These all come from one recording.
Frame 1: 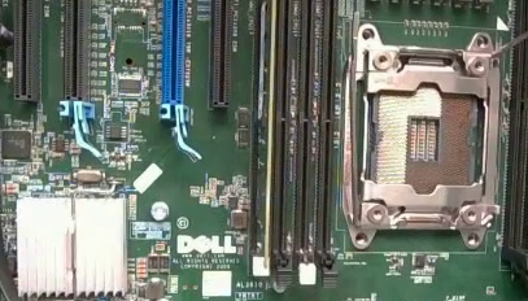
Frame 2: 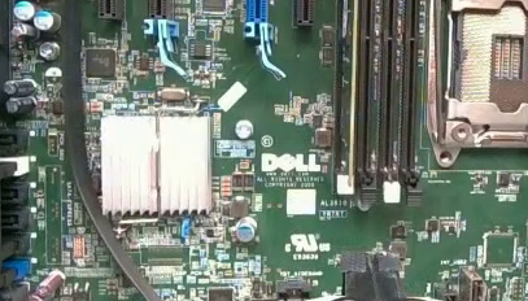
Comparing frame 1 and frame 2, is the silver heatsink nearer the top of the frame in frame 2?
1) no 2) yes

2

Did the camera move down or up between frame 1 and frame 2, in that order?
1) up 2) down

2

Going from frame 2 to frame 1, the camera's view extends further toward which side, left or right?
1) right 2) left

1

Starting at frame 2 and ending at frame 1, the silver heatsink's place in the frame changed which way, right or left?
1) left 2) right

1

